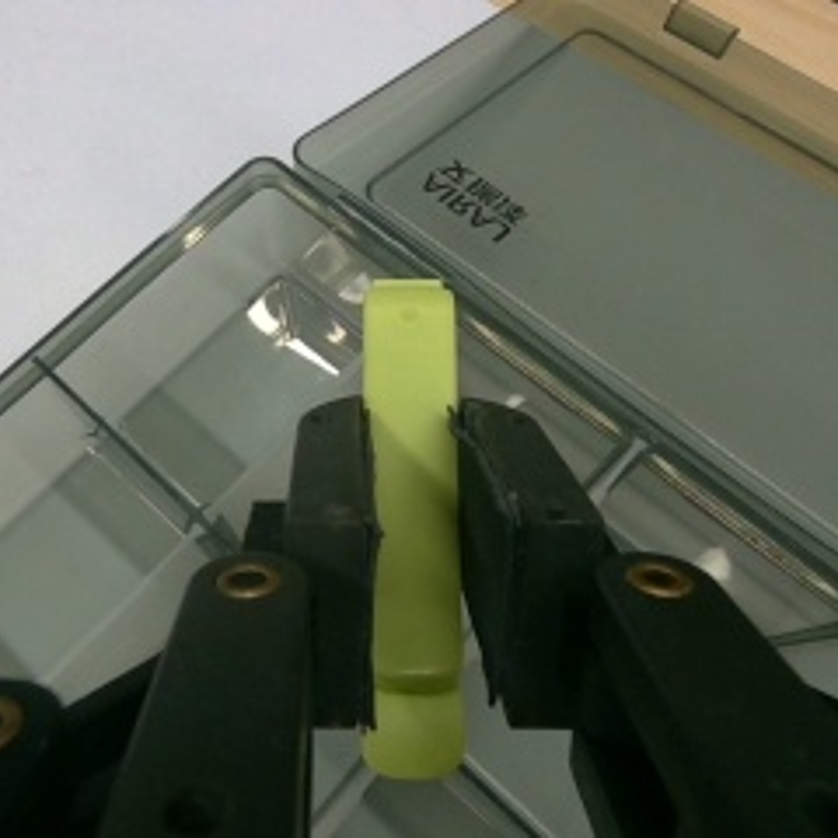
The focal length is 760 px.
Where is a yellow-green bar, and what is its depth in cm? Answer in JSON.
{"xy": [413, 741], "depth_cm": 9.4}
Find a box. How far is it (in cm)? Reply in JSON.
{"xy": [773, 302], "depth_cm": 19.4}
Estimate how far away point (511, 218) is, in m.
0.190
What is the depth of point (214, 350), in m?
0.190
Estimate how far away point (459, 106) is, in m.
0.211
